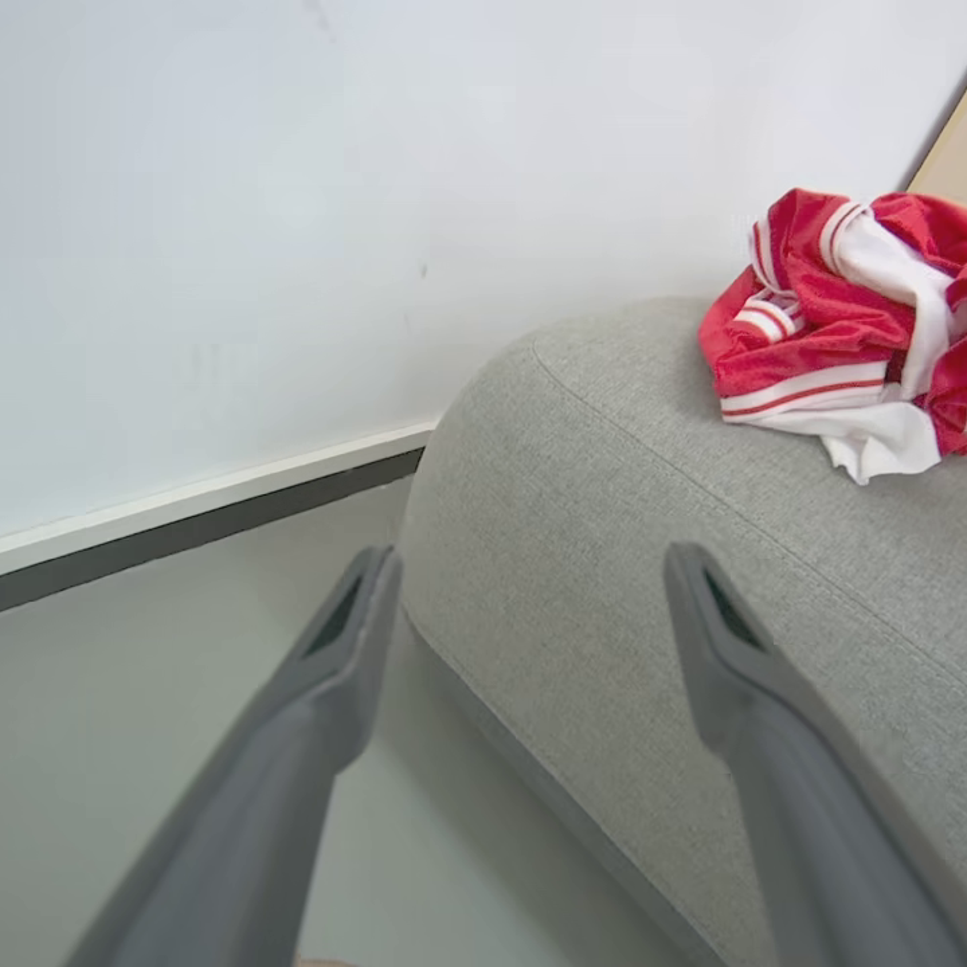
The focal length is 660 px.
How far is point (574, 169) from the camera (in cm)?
67.1
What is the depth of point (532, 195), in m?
0.65
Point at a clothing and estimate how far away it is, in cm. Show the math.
Pixel: (893, 321)
Endpoints: (948, 453), (950, 201)
Apparent span = √((950 − 948)² + (453 − 201)²) = 252 px
Real span ≈ 14.5 cm
Distance from the camera = focal length × real span / apparent span = 660 × 14.5 / 252 = 38.0 cm
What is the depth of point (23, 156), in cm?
35.1
